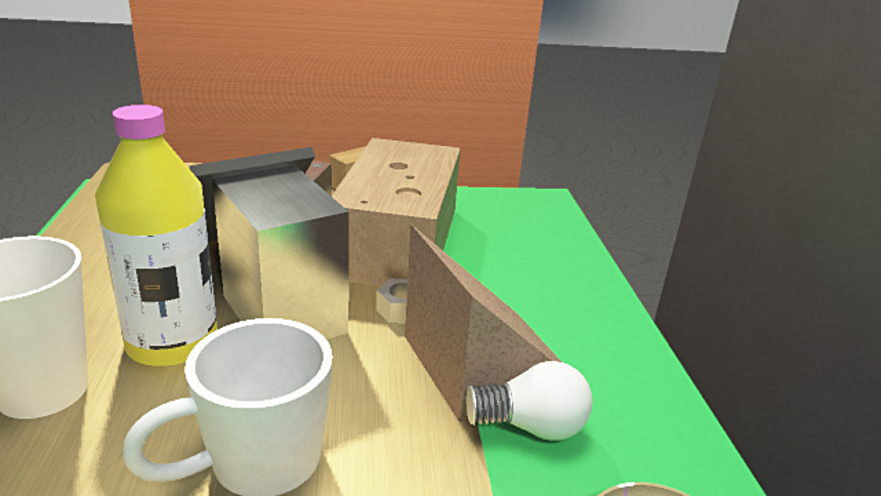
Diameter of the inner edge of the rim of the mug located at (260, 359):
2.8 inches
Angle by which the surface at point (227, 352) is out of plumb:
4°
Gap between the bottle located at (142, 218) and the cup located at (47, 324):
0.7 inches
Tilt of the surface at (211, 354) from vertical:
3°
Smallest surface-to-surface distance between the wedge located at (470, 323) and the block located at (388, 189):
2.1 inches
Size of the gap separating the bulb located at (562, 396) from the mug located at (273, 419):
3.6 inches
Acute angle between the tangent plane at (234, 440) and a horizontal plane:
84°
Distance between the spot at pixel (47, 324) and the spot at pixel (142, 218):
3.3 inches
